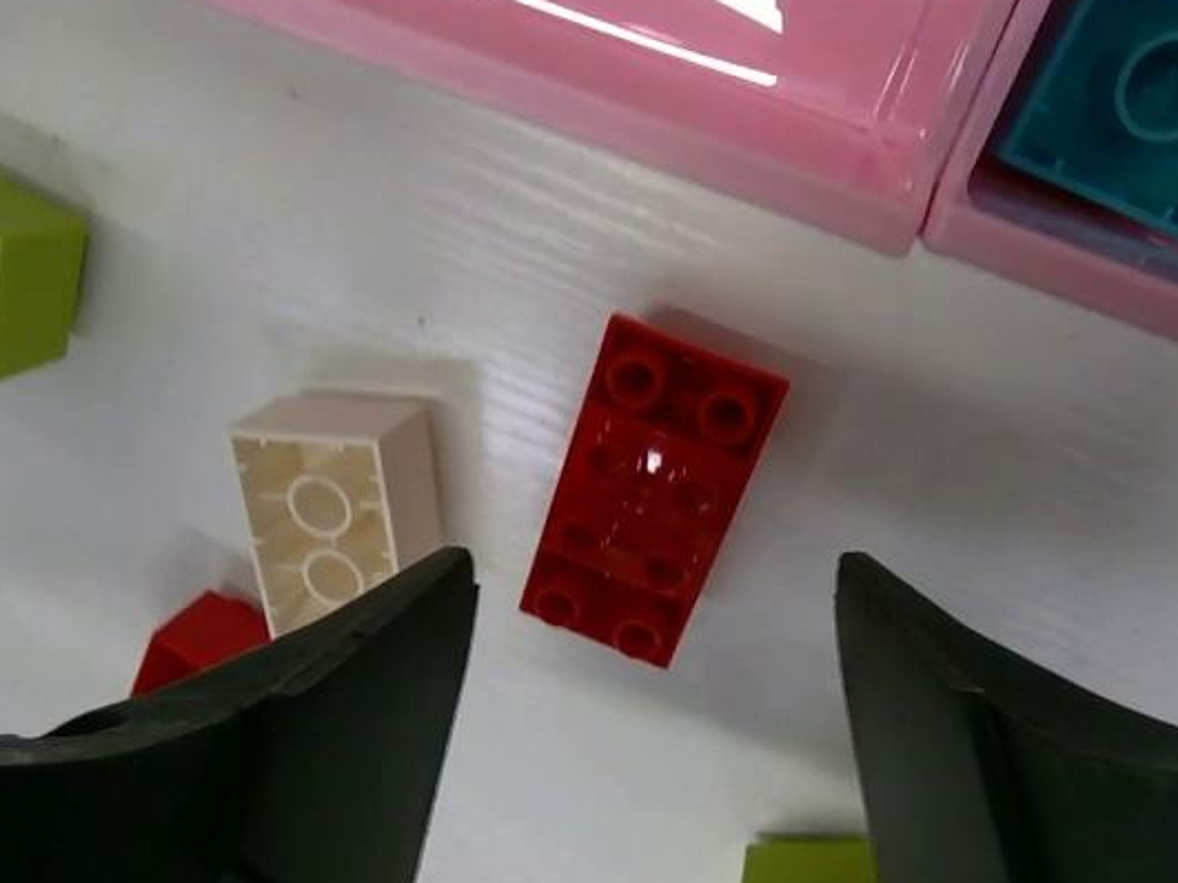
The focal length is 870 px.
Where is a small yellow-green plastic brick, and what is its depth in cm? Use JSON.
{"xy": [16, 242], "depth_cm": 15.7}
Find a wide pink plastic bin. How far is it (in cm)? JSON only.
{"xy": [821, 76], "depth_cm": 13.6}
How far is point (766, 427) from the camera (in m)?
0.145
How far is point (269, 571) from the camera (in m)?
0.172
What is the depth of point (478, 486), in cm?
18.0
